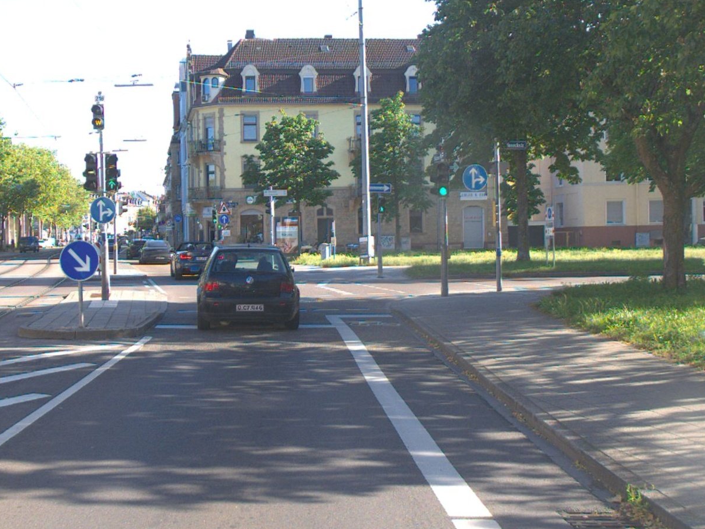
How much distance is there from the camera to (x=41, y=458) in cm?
634

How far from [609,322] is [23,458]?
9.30 meters

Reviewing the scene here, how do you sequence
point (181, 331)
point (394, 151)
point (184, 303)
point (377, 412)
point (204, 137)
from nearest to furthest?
point (377, 412) → point (181, 331) → point (184, 303) → point (394, 151) → point (204, 137)

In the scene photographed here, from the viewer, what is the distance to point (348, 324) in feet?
54.7

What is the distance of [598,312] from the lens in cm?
1437

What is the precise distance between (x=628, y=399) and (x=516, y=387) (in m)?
1.27

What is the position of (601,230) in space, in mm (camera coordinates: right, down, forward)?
(20208, -2679, 78379)

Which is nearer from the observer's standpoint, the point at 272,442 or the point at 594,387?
the point at 272,442

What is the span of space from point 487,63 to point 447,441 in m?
14.0

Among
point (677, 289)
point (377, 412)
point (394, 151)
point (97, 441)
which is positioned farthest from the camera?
point (394, 151)

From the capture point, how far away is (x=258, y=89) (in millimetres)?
73715

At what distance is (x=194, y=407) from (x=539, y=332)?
6.46 metres

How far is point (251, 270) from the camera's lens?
48.9 ft

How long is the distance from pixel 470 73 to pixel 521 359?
1076 cm

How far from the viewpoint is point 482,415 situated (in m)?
8.56

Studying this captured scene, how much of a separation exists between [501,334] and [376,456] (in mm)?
7148

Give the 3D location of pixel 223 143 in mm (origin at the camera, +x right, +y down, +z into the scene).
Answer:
(-10036, -8946, 73114)

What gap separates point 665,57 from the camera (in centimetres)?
1244

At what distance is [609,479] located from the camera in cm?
634

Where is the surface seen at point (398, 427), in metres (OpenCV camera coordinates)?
(0.37, 1.26, 7.78)

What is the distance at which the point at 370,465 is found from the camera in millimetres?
6524

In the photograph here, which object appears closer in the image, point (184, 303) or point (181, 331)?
point (181, 331)
